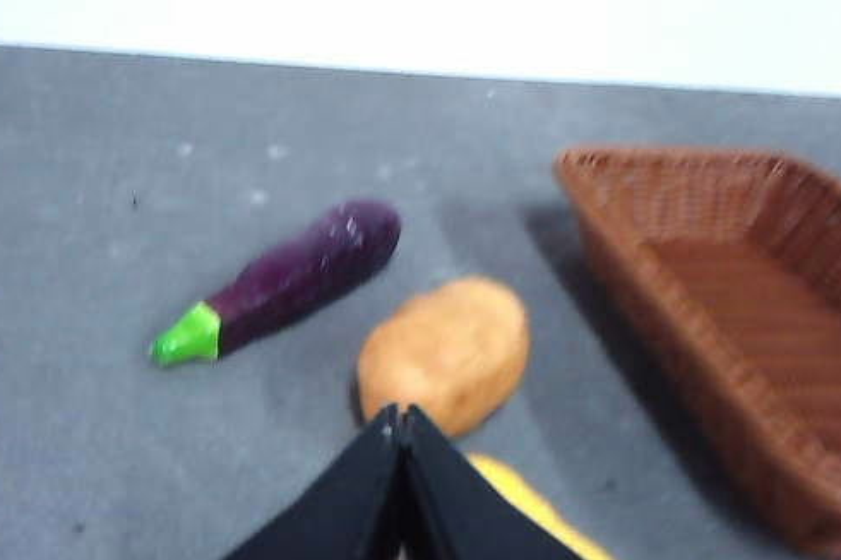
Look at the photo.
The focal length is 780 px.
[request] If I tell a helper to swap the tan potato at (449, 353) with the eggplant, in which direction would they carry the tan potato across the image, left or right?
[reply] left
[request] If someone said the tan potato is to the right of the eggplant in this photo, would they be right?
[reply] yes
